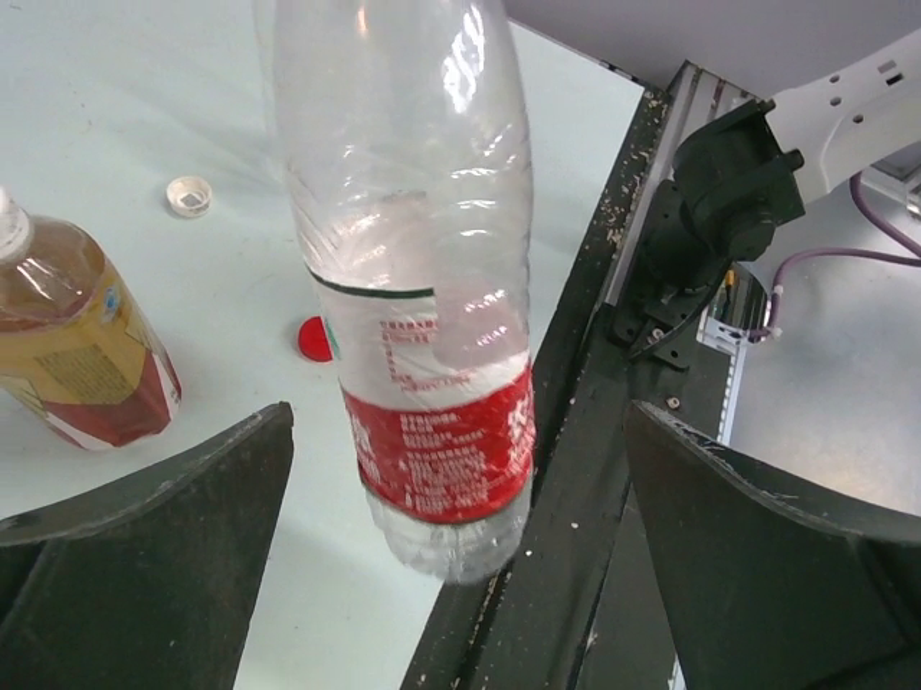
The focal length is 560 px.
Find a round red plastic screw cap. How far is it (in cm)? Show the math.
Location: (314, 348)
Opposite edges: (306, 321), (319, 362)
Span in the image = sqrt((319 - 306)**2 + (362 - 321)**2) = 43 px
Physical span ~ 3.1 cm
Distance from the camera = focal length * physical span / span in the image = 560 * 3.1 / 43 = 40.4 cm
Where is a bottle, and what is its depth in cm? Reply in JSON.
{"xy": [400, 115], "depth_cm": 12.0}
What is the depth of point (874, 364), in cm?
50.9
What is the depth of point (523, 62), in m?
0.594
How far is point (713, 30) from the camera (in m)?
0.619
